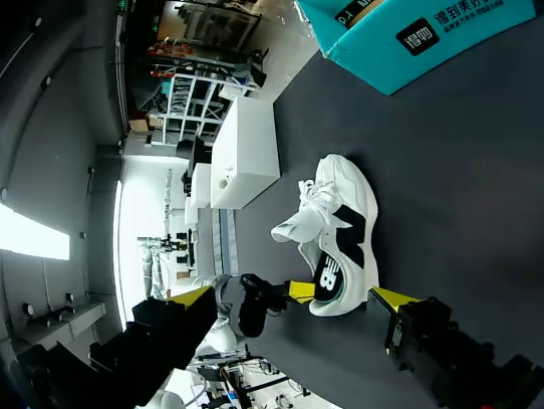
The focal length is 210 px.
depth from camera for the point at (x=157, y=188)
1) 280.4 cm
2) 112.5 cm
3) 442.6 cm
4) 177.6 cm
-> 3
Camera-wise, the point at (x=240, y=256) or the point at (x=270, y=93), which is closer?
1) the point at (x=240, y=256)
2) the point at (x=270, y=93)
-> 1
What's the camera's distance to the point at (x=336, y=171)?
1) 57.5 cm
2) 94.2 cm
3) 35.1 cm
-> 3
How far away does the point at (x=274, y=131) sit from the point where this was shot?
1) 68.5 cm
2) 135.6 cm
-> 1
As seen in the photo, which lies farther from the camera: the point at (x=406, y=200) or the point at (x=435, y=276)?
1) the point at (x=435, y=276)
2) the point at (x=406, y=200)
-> 2
